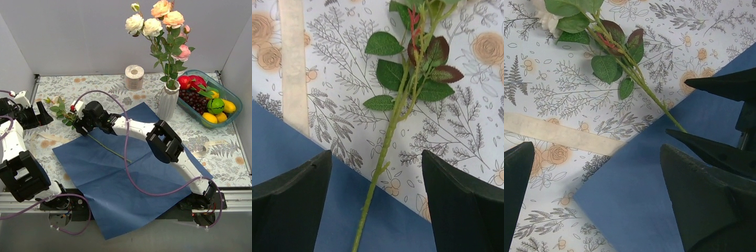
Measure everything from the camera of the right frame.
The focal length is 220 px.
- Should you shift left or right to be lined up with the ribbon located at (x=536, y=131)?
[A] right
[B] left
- [B] left
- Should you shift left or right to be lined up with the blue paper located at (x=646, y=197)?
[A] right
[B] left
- [A] right
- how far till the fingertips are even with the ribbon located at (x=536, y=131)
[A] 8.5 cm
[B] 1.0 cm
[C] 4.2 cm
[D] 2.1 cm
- [A] 8.5 cm
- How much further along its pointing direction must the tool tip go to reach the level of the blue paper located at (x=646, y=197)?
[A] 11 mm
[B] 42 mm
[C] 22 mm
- [B] 42 mm
